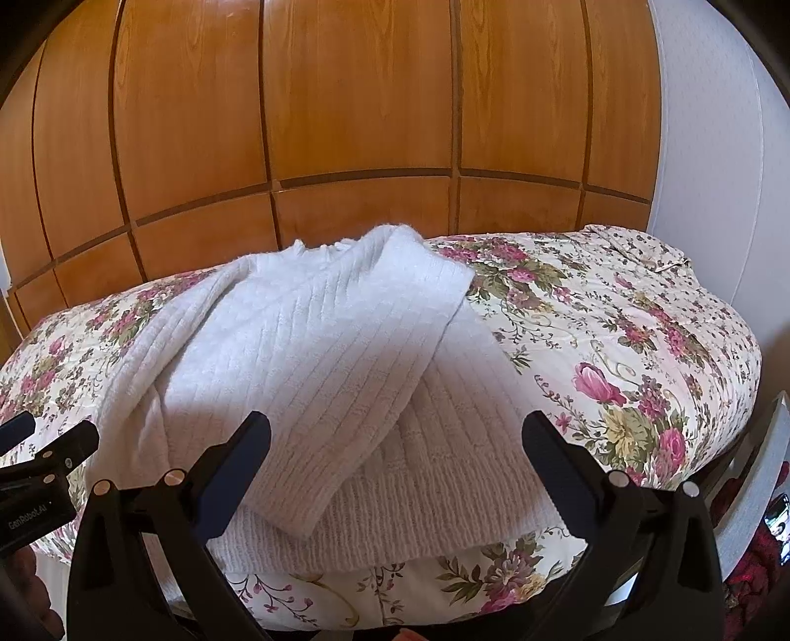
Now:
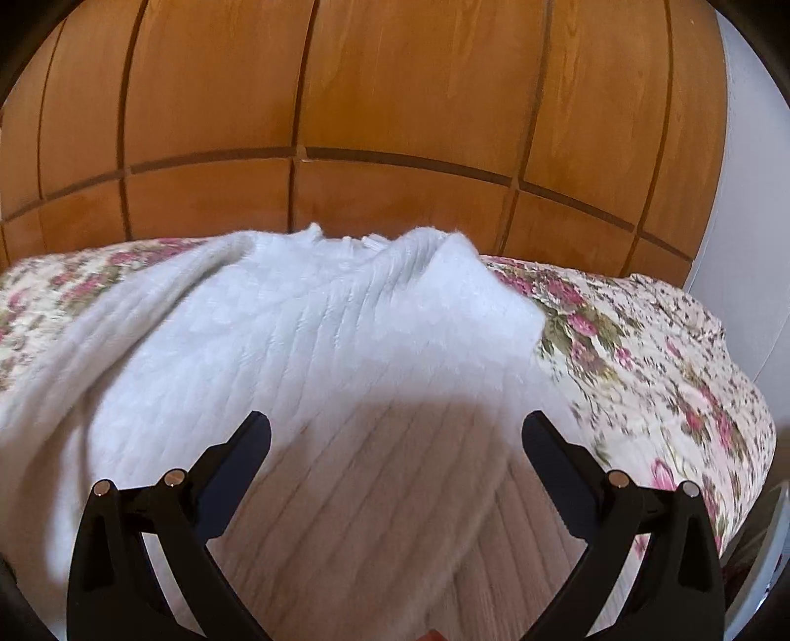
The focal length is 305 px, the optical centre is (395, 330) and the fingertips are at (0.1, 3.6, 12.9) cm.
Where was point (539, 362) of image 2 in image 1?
[473, 306]
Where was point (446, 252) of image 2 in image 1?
[393, 241]
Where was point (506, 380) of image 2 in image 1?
[437, 318]
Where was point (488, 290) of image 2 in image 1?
[425, 262]
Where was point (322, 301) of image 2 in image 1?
[308, 290]
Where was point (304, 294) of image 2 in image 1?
[296, 289]
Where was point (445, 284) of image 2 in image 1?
[394, 264]
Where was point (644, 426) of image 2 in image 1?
[571, 340]
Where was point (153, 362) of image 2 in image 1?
[202, 350]
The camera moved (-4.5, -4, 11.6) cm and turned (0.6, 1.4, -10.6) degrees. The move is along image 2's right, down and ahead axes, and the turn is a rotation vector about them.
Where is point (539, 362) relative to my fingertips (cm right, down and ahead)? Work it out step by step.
In image 1: (473, 306)
Lens distortion: too large to triangulate
Estimated depth: about 28.0 cm
Right of the camera: about 14.5 cm
Down from the camera: about 3.2 cm
From the fingertips = (right, down, depth) - fingertips = (14.5, 3.2, 28.0) - (0.1, 3.6, 12.9) = (14.4, -0.4, 15.1) cm
Between the fingers? no
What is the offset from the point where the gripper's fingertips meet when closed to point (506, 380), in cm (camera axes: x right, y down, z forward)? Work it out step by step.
In image 1: (437, 318)
Lens distortion: too large to triangulate
Estimated depth: about 21.3 cm
Right of the camera: about 8.3 cm
Down from the camera: about 3.7 cm
From the fingertips = (right, down, depth) - fingertips = (8.3, 3.7, 21.3) - (0.1, 3.6, 12.9) = (8.2, 0.1, 8.4) cm
Between the fingers? no
